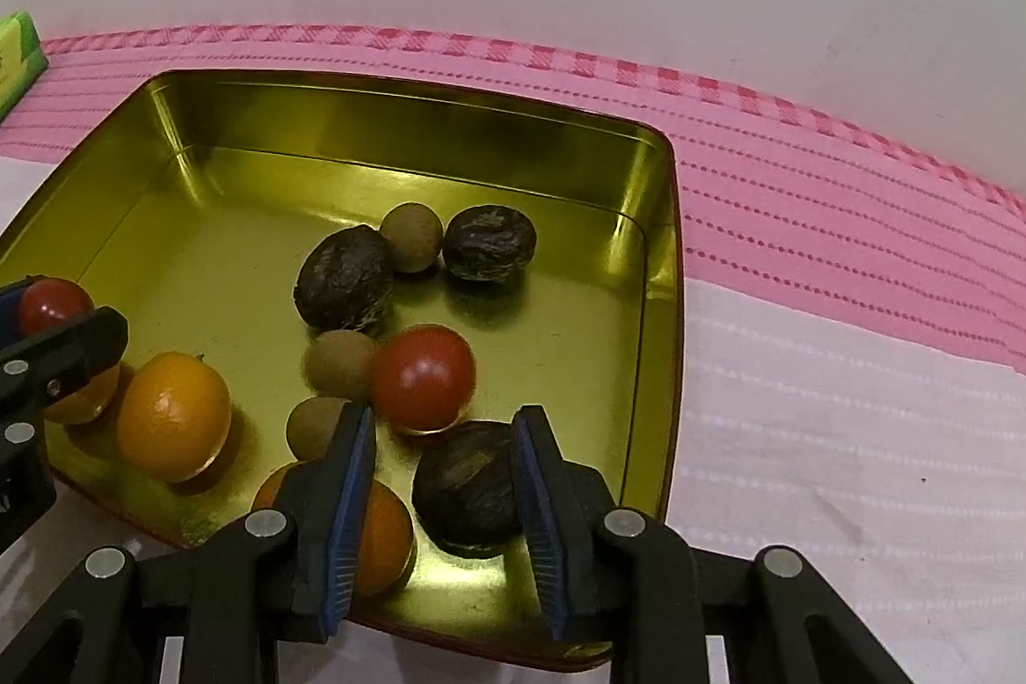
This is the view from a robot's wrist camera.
Prompt: If this photo were mirrored left to right, would the part of the golden tin tray at (186, 214) end up on the right half?
Response: yes

Prompt: If this photo were cut into a left photo and a right photo, which one, right or left, would the golden tin tray at (186, 214) mostly be missing from?
Response: right

